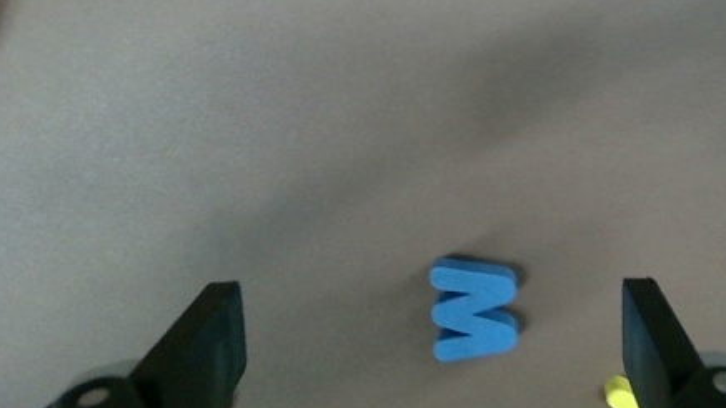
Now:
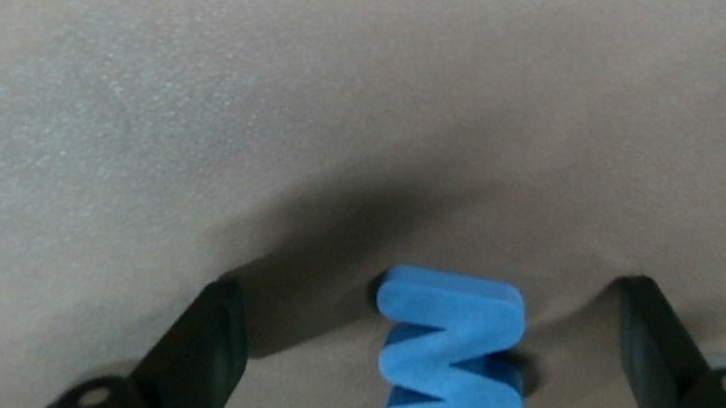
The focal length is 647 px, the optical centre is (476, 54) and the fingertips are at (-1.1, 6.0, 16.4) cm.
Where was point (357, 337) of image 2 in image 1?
[417, 296]
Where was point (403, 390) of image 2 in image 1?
[446, 330]
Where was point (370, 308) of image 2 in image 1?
[425, 282]
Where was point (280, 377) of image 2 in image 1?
[357, 313]
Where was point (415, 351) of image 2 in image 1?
[453, 307]
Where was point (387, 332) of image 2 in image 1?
[436, 295]
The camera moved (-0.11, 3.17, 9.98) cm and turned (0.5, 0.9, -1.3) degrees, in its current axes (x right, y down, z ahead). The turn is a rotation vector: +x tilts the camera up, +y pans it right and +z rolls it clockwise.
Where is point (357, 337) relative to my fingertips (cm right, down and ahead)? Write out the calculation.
Match in image 1: (417, 296)
Lens distortion: small
Without the rotation = (417, 296) rotated by (-0.5, -0.9, 1.3) degrees = (401, 301)
Parallax in x = 401 - 357 = 44 px
Pixels from centre = 401 - 476 = -75 px
Depth = (focal length × move right - pixels from centre × move ahead) / parallax = (647 × (-0.11) - (-75) × 9.98) / 44 = (-71.17 - (-748.5)) / 44 = 677.33 / 44 = 15.4 cm
Right of the camera = (x - centre x) × depth / focal length = (357 - 476) × 15.4 / 647 = -2.8 cm
Down from the camera = (y - centre y) × depth / focal length = (337 - 54) × 15.4 / 647 = 6.7 cm
Offset = (right, down, depth) - fingertips = (-2.8, 6.7, 15.4) - (-1.1, 6.0, 16.4) = (-1.7, 0.7, -1.0) cm
If I closed now, would that point be between the fingertips? yes
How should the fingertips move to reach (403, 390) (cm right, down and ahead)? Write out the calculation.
Match in image 1: (446, 330)
Lens distortion: small
Without the rotation = (446, 330) rotated by (-0.5, -0.9, 1.3) degrees = (429, 336)
Parallax in y = 336 - 390 = -54 px
Pixels from centre = 336 - 54 = 282 px
Depth = (focal length × move down - pixels from centre × move ahead) / parallax = (647 × 3.17 - 282 × 9.98) / (-54) = (2050.99 - 2814.36) / (-54) = -763.37 / (-54) = 14.1 cm
Right of the camera = (x - centre x) × depth / focal length = (403 - 476) × 14.1 / 647 = -1.6 cm
Down from the camera = (y - centre y) × depth / focal length = (390 - 54) × 14.1 / 647 = 7.3 cm
Offset = (right, down, depth) - fingertips = (-1.6, 7.3, 14.1) - (-1.1, 6.0, 16.4) = (-0.5, 1.3, -2.3) cm
If I closed now, would that point be between the fingertips? maybe
